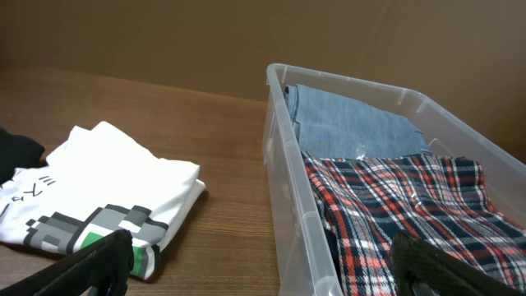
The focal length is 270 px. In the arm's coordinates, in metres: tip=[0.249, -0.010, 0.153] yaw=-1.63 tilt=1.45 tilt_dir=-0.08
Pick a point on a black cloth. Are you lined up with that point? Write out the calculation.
Black cloth: pixel (20, 149)
Where the gripper would land if it went straight down: below the picture
Gap right in the picture ≈ -0.251 m
Gap up in the picture ≈ 0.186 m
Picture right, in the arm's axes = (cos(yaw), sin(yaw)) = (cos(-1.63), sin(-1.63)) = (-0.059, -0.998)
Picture up, in the arm's axes = (-sin(yaw), cos(yaw)) = (0.998, -0.059)
Move = gap right × picture right + gap up × picture up = -0.251 × (-0.059, -0.998) + 0.186 × (0.998, -0.059) = (0.200, 0.240) m
Goal = tip + move = (0.249, -0.010) + (0.200, 0.240) = (0.449, 0.230) m
Distance to move = √(0.200² + 0.240²) = 0.312 m
Lined up (within 0.02 m)? 0.312 ≥ 0.02, so no
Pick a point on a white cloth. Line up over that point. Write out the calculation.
White cloth: pixel (108, 188)
Where the gripper would land if it went straight down: below the picture
Gap right in the picture ≈ -0.135 m
Gap up in the picture ≈ 0.145 m
Picture right, in the arm's axes = (cos(yaw), sin(yaw)) = (cos(-1.63), sin(-1.63)) = (-0.059, -0.998)
Picture up, in the arm's axes = (-sin(yaw), cos(yaw)) = (0.998, -0.059)
Move = gap right × picture right + gap up × picture up = -0.135 × (-0.059, -0.998) + 0.145 × (0.998, -0.059) = (0.153, 0.126) m
Goal = tip + move = (0.249, -0.010) + (0.153, 0.126) = (0.402, 0.116) m
Distance to move = √(0.153² + 0.126²) = 0.198 m
Lined up already (within 0.02 m)? 0.198 ≥ 0.02, so no
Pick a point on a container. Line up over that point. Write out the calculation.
Container: pixel (307, 271)
Where the gripper would land if it went straight down: below the picture
Gap right in the picture ≈ 0.034 m
Gap up in the picture ≈ 0.020 m
Picture right, in the arm's axes = (cos(yaw), sin(yaw)) = (cos(-1.63), sin(-1.63)) = (-0.059, -0.998)
Picture up, in the arm's axes = (-sin(yaw), cos(yaw)) = (0.998, -0.059)
Move = gap right × picture right + gap up × picture up = 0.034 × (-0.059, -0.998) + 0.020 × (0.998, -0.059) = (0.018, -0.035) m
Goal = tip + move = (0.249, -0.010) + (0.018, -0.035) = (0.267, -0.045) m
Distance to move = √(0.018² + (-0.035)²) = 0.039 m
Lined up already (within 0.02 m)? 0.039 ≥ 0.02, so no
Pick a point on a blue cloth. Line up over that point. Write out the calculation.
Blue cloth: pixel (343, 130)
Where the gripper would land if it went straight down: below the picture
Gap right in the picture ≈ 0.131 m
Gap up in the picture ≈ 0.267 m
Picture right, in the arm's axes = (cos(yaw), sin(yaw)) = (cos(-1.63), sin(-1.63)) = (-0.059, -0.998)
Picture up, in the arm's axes = (-sin(yaw), cos(yaw)) = (0.998, -0.059)
Move = gap right × picture right + gap up × picture up = 0.131 × (-0.059, -0.998) + 0.267 × (0.998, -0.059) = (0.259, -0.146) m
Goal = tip + move = (0.249, -0.010) + (0.259, -0.146) = (0.508, -0.156) m
Distance to move = √(0.259² + (-0.146)²) = 0.297 m
Lined up already (within 0.02 m)? 0.297 ≥ 0.02, so no
